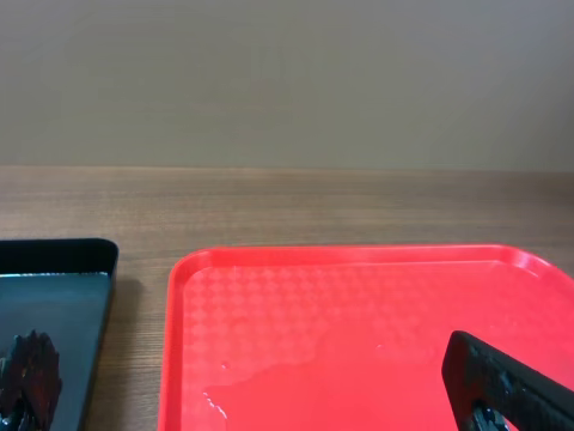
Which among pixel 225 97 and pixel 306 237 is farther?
pixel 225 97

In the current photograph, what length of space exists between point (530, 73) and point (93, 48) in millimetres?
655

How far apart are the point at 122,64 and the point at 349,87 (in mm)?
329

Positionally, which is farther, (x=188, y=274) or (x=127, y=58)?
(x=127, y=58)

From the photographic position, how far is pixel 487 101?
0.65m

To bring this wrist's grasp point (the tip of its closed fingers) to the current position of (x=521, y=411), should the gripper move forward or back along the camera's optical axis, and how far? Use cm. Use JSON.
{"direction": "back", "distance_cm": 2.2}

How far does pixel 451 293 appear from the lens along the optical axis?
0.40 m

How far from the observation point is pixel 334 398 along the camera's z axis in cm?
28.2

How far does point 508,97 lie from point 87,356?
69.8 centimetres

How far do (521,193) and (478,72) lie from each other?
20.2cm

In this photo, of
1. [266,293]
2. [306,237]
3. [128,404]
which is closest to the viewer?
[128,404]

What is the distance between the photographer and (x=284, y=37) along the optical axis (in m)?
0.54

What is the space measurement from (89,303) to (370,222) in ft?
1.13

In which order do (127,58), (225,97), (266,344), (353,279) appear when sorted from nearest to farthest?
(266,344)
(353,279)
(127,58)
(225,97)

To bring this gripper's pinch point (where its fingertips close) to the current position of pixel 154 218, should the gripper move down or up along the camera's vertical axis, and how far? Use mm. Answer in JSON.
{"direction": "up", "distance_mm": 30}

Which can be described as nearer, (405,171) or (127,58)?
(127,58)

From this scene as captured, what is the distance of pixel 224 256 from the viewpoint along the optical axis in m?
0.39

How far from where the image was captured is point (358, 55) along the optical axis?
57.2 centimetres

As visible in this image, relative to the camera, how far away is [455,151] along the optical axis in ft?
2.25

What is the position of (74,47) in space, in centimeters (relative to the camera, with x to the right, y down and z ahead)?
(-28.1, -22.2, 48.7)

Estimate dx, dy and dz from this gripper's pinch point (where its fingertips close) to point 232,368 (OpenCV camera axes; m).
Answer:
(-0.032, 0.081, 0.196)

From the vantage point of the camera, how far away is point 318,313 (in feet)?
1.16

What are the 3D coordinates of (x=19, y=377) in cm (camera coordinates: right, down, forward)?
(-5.6, 3.4, 7.6)

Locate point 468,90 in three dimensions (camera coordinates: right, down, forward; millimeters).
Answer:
(283, -197, 635)

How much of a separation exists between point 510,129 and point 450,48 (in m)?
0.19

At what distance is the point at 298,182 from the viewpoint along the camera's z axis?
1.945 feet

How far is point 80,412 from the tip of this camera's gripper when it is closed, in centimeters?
19.9
